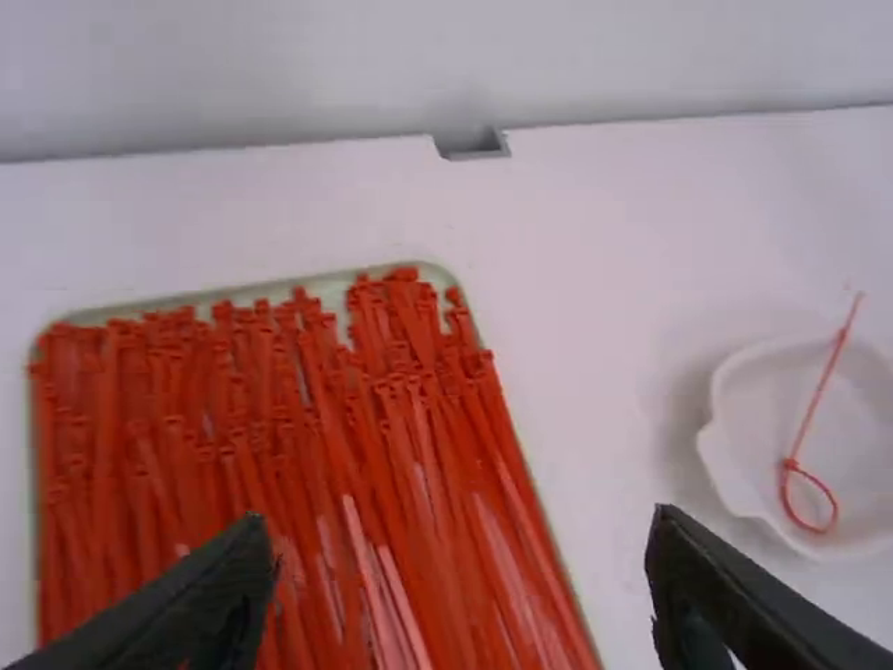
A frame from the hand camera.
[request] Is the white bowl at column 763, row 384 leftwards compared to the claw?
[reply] Nope
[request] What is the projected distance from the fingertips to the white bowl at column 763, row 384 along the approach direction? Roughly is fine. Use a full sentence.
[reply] Along the gripper's pointing direction, the white bowl at column 763, row 384 lies ahead of the fingertips by 12 inches.
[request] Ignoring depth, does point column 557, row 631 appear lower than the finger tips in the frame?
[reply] Yep.
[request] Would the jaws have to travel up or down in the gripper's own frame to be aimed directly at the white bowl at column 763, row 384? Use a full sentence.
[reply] To aim directly at the white bowl at column 763, row 384, the end effector must shift, in its own frame, down.
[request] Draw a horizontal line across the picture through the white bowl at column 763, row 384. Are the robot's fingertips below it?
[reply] Yep.
